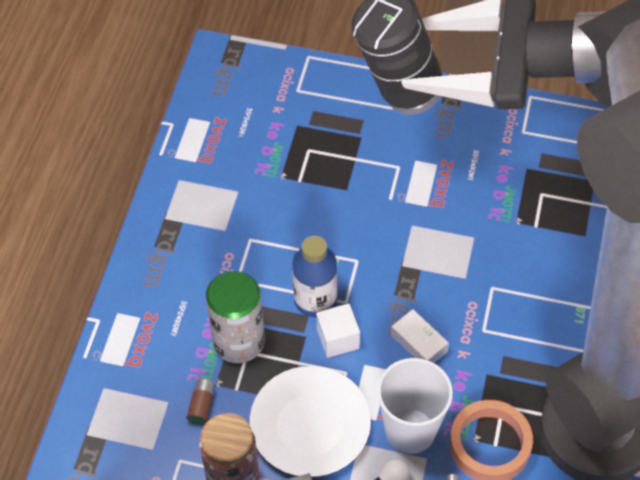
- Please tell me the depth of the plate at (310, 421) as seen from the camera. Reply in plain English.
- Along the camera's viewing axis, the plate at (310, 421) is 1.66 m out.
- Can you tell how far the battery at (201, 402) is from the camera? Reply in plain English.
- The scene depth at the battery at (201, 402) is 1.65 m.
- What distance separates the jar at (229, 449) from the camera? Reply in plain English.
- The range from the camera to the jar at (229, 449) is 1.52 m.
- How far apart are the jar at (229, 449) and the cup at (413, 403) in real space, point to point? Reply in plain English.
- Measured point to point, the jar at (229, 449) and the cup at (413, 403) are 0.26 m apart.
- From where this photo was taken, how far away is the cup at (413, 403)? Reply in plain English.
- The distance from the camera to the cup at (413, 403) is 1.66 m.
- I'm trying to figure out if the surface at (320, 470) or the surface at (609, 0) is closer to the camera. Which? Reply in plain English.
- In this photo, of the surface at (320, 470) and the surface at (609, 0), the one closer to the camera is the surface at (320, 470).
